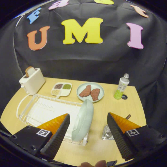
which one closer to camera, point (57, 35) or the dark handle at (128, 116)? dark handle at (128, 116)
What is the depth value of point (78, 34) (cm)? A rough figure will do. 50
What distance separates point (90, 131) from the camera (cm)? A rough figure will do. 31
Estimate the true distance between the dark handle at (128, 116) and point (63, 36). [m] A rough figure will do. 0.78
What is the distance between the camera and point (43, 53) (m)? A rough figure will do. 0.64
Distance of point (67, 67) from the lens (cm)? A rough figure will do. 75
